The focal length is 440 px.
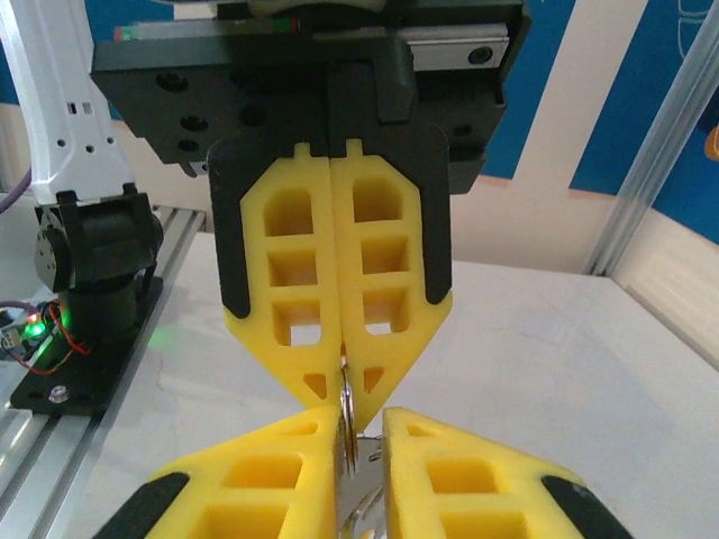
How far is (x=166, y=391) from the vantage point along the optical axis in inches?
14.98

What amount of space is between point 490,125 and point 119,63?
0.10m

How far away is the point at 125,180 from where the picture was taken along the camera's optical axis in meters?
0.35

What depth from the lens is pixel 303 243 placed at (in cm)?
9.7

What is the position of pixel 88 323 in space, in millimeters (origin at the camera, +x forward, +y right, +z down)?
(383, -235, 48)

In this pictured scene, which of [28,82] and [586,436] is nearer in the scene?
[28,82]

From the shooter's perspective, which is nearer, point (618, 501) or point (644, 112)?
point (618, 501)

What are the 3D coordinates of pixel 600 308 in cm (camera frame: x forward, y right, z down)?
(67.3, 37.3, 5.9)

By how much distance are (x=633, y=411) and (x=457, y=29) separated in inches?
19.88

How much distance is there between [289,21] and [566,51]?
2.218 ft

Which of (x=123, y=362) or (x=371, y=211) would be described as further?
(x=123, y=362)

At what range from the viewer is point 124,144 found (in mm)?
638

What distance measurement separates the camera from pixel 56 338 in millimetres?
393

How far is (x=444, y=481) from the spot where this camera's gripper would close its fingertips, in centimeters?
2.6

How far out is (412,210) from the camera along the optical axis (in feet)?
0.32

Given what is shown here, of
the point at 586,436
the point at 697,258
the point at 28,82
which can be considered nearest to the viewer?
the point at 28,82

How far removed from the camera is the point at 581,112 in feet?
2.26

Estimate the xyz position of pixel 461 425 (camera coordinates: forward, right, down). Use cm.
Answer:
(41.4, 9.8, 14.6)

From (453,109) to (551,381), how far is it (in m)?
0.45

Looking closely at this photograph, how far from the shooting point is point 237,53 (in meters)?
0.10

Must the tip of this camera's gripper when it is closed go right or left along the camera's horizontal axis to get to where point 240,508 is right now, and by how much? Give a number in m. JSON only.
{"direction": "left", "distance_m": 0.017}

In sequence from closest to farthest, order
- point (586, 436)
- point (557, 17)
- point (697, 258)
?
point (586, 436), point (557, 17), point (697, 258)

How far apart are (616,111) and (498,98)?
2.335ft

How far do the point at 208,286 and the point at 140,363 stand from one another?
5.57 inches

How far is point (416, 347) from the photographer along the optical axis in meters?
0.10

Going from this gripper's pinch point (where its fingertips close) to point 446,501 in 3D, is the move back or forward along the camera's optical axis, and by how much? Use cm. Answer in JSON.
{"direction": "back", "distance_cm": 3.5}

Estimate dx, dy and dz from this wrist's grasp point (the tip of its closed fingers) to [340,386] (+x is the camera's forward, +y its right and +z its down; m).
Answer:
(0.004, -0.005, -0.008)
